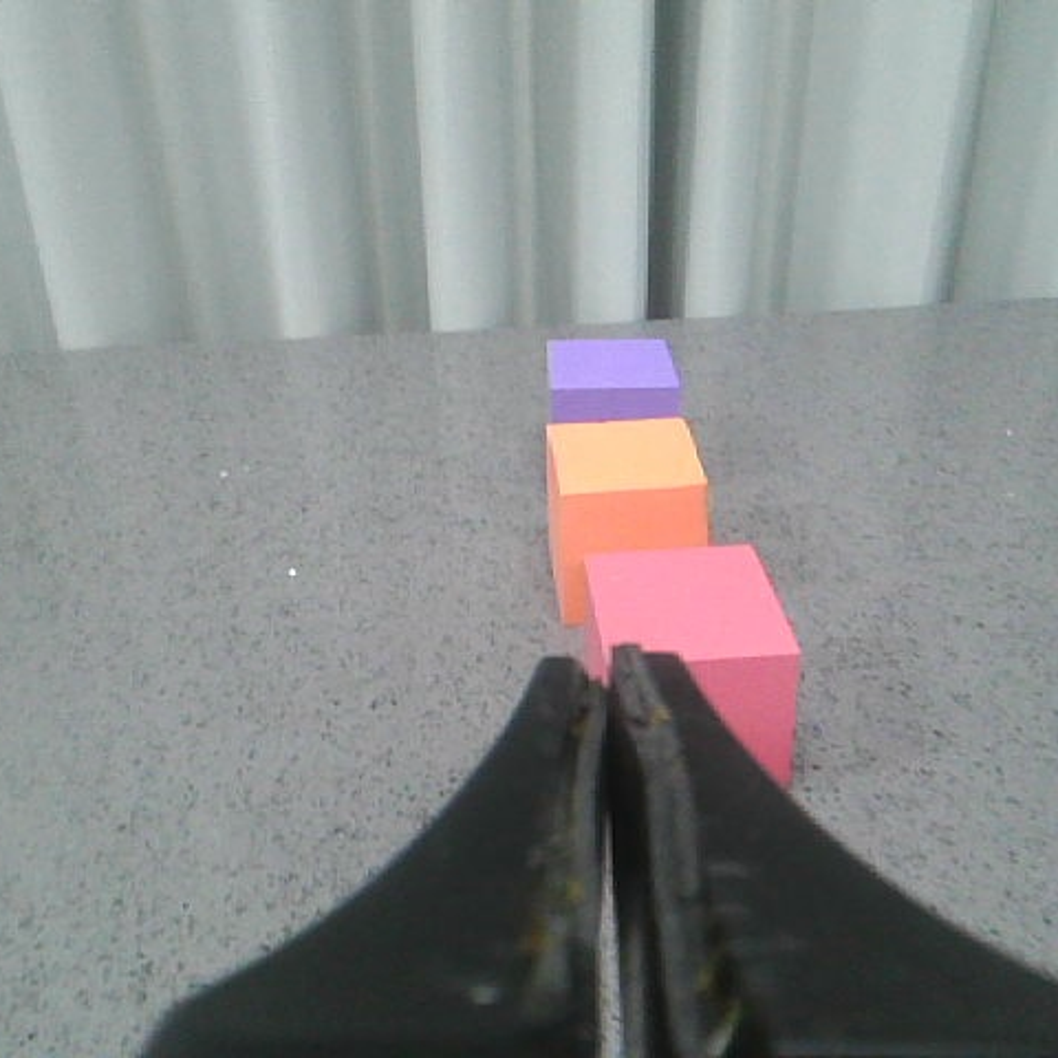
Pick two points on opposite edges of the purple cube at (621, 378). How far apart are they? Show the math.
Real size ≈ 6.0 cm
Edge pixels: (550, 381), (678, 376)
Apparent size = √((678 − 550)² + (381 − 376)²) = 128 px
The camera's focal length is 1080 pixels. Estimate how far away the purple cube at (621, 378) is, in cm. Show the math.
Depth = focal length × real size / apparent size = 1080 × 6.0 / 128 = 50.6 cm
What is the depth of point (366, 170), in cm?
69.8
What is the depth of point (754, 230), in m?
0.747
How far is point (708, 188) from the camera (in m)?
0.714
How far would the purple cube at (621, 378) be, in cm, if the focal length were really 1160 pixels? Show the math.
Depth = focal length × real size / apparent size = 1160 × 6.0 / 128 = 54.4 cm
